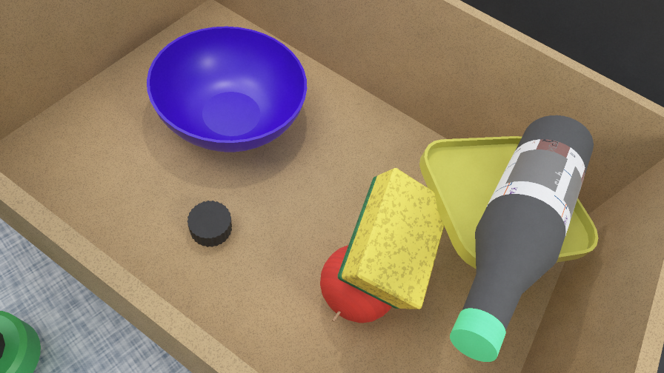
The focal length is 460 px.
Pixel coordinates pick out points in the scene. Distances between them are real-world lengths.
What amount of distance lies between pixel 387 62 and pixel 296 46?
0.141m

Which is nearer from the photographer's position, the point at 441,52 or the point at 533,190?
the point at 533,190

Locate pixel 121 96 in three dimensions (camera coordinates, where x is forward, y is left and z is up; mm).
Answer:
(542, 251, 107)

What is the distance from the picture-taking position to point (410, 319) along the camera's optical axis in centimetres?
45.2

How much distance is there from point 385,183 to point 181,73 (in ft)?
0.986

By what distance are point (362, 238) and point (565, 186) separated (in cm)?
16.0

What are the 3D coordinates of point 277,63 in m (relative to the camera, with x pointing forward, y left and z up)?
(0.555, 0.066, 0.150)

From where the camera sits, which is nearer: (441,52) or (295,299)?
(295,299)

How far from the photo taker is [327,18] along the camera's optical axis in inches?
21.81

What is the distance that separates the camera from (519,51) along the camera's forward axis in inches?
17.46

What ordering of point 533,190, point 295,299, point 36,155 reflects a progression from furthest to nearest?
point 36,155 → point 295,299 → point 533,190

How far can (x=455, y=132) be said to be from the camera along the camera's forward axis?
0.563m

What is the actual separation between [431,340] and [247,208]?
0.758 ft

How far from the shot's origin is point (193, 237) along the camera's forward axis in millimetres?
455

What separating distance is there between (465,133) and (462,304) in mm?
208

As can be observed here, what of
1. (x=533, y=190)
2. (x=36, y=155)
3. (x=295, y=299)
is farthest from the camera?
(x=36, y=155)

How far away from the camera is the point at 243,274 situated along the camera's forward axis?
0.451 meters

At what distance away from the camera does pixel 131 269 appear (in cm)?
43.8

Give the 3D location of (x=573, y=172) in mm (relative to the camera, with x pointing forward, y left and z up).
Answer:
(361, -191, 11)

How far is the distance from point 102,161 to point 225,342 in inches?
9.45

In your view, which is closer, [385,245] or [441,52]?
[385,245]

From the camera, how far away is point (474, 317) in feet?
0.926

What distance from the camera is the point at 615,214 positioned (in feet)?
1.506
